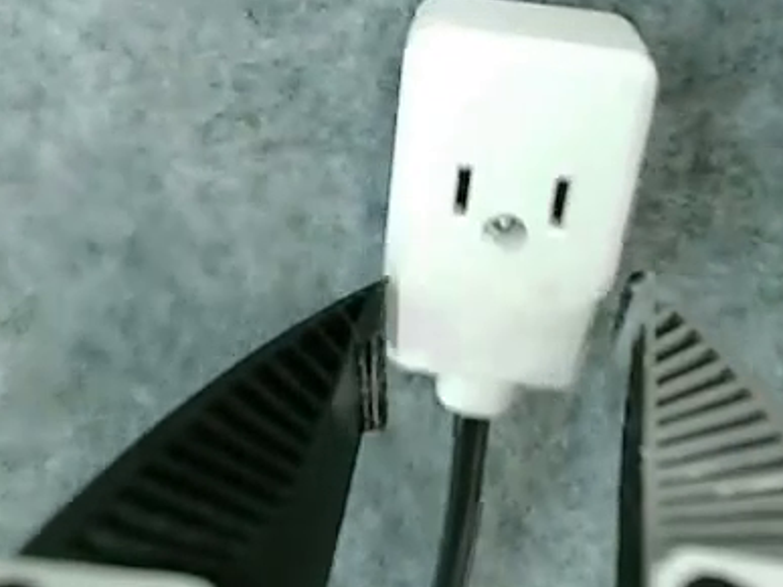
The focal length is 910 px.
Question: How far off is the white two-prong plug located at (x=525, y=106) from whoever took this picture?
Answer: About 4.2 inches.

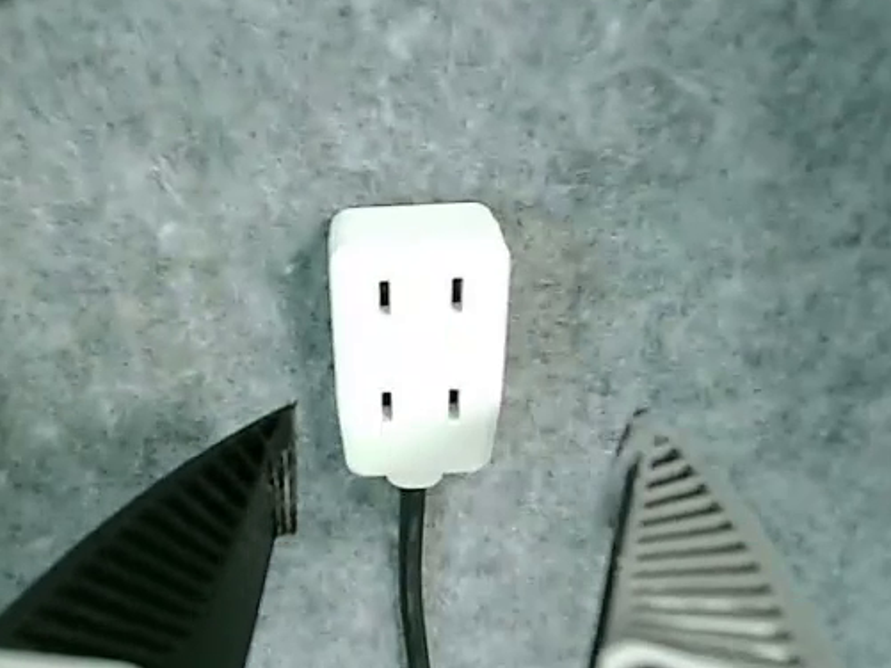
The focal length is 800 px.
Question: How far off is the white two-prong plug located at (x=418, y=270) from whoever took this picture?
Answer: About 5.1 inches.

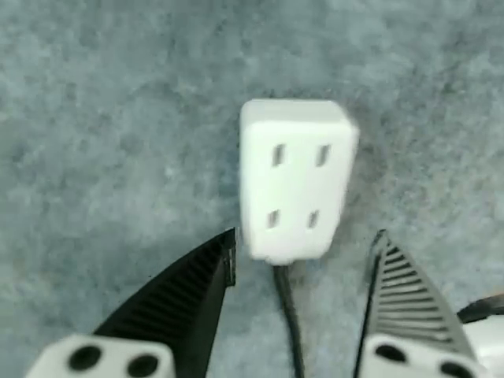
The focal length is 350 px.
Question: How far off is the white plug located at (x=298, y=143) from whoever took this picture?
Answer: About 3.8 inches.

